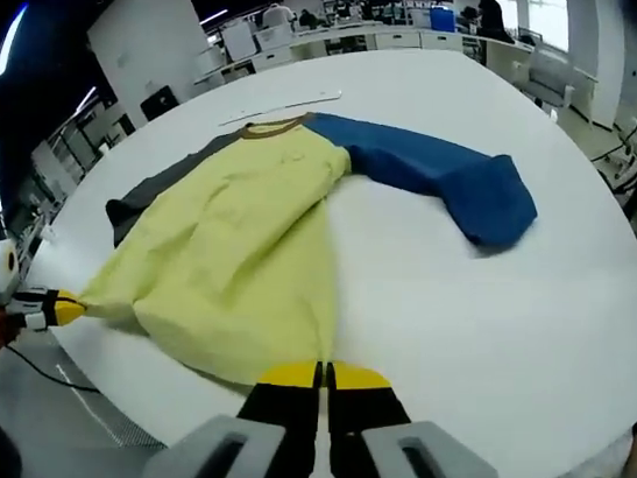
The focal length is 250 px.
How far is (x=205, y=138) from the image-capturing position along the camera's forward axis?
1.600ft

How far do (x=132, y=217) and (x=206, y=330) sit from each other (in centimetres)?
33.9

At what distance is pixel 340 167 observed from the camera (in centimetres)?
25.4

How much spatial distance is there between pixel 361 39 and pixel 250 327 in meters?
5.14

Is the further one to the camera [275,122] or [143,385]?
[275,122]

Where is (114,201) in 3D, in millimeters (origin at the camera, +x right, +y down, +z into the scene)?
(-384, -75, 341)

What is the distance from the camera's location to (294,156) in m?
0.31

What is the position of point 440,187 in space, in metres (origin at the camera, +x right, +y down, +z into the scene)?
(0.114, -0.049, 0.206)

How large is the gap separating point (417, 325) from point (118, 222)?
509 mm

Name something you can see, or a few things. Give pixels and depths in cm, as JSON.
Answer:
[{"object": "thin pale strip", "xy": [287, 104], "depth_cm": 47.7}]

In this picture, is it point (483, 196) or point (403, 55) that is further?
point (403, 55)

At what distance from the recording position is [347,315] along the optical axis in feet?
0.55

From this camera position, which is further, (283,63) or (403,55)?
(283,63)

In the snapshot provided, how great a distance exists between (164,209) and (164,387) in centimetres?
25.6

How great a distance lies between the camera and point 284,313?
15.9 centimetres

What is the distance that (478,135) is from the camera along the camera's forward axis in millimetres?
268

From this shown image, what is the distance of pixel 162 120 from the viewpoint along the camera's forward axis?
916 mm

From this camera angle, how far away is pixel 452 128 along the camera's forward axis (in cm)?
28.8
